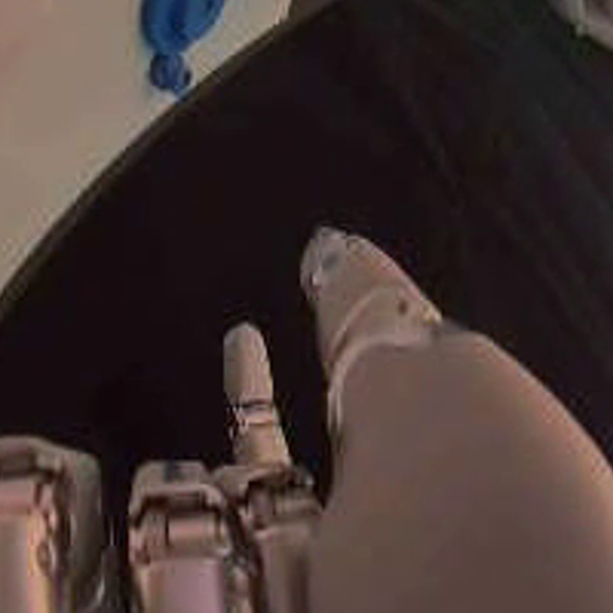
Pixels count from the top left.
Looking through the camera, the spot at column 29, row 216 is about 21.2 centimeters away.
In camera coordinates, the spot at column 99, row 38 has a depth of 19.1 centimeters.
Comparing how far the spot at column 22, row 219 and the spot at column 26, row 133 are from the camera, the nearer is the spot at column 26, row 133.
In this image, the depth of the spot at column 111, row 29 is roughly 19.4 centimeters.
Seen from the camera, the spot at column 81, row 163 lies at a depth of 23.4 centimeters.
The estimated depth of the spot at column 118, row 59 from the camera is 21.3 centimeters.
